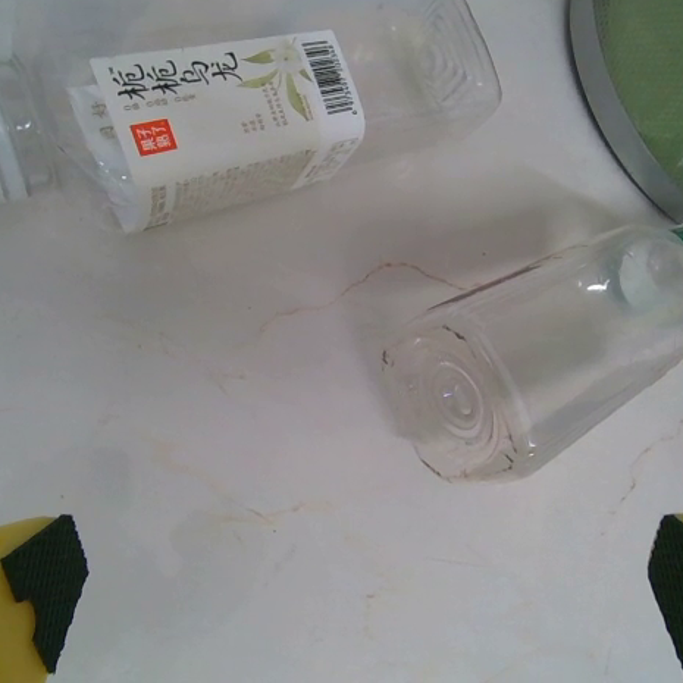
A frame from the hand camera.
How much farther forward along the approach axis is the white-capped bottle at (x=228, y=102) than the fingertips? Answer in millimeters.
about 117 millimeters
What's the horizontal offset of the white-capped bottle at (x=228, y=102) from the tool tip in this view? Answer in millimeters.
40 millimeters left
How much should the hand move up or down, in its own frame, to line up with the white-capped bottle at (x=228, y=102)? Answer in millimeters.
59 millimeters up
